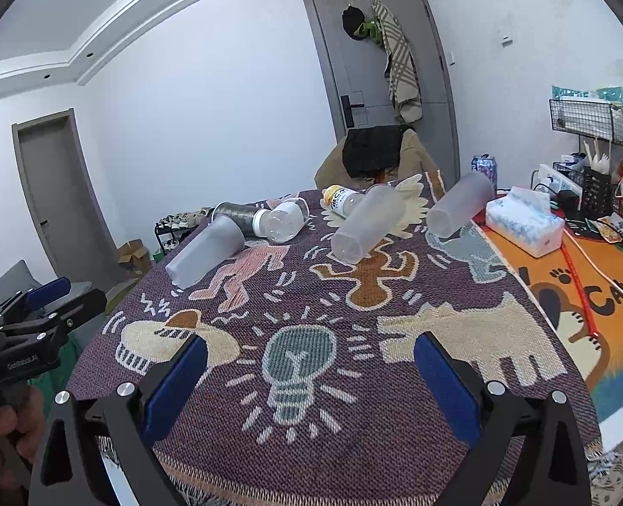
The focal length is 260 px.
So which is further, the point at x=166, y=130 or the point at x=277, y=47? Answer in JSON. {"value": "point at x=166, y=130"}
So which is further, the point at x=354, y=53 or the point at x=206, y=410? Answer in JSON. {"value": "point at x=354, y=53"}
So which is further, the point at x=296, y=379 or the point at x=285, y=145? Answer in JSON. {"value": "point at x=285, y=145"}
